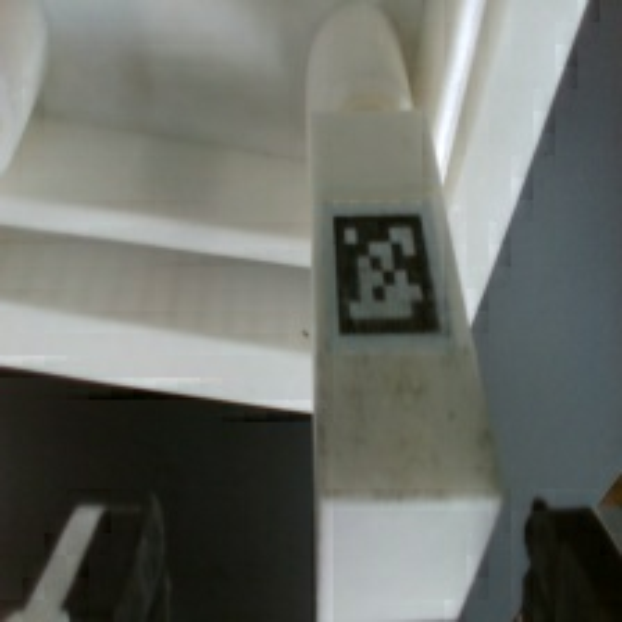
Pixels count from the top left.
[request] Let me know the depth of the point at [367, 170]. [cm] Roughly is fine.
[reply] Looks like 11 cm.
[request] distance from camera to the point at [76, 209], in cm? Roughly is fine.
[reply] It's roughly 14 cm from the lens.
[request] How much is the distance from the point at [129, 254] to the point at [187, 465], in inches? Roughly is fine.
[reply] 4 in
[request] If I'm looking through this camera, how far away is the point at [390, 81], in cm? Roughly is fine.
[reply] 12 cm from the camera.
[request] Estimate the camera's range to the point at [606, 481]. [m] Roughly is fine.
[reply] The depth is 0.26 m.
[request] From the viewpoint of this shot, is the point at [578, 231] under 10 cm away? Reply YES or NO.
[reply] NO
